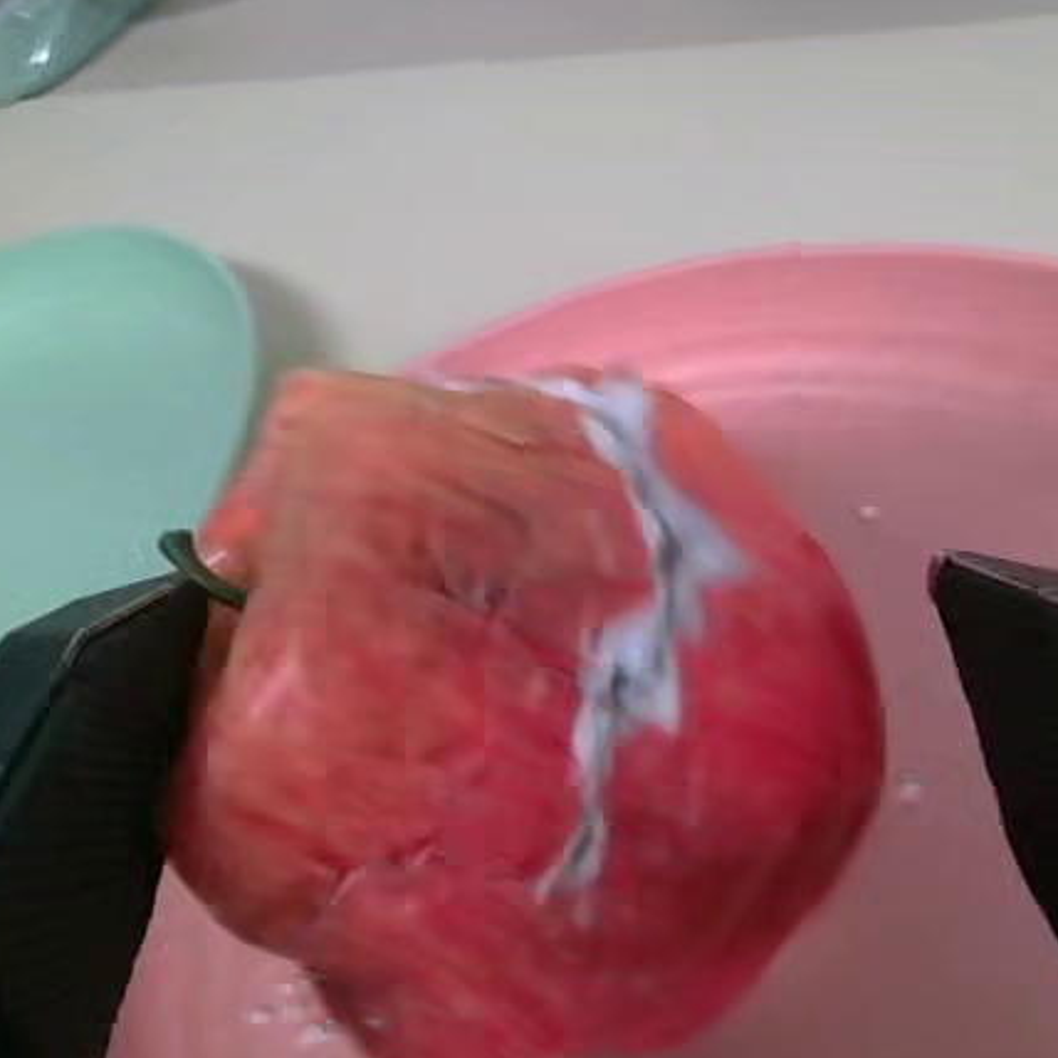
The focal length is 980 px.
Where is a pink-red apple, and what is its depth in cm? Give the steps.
Location: (510, 772)
Edges: (201, 724), (881, 724)
Size in the image = 881 − 201 = 680 px
Real size ≈ 6.1 cm
Depth = focal length × real size ÷ size in the image = 980 × 6.1 ÷ 680 = 8.8 cm
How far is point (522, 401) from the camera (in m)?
0.101
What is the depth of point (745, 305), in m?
0.175
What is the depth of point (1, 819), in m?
0.061
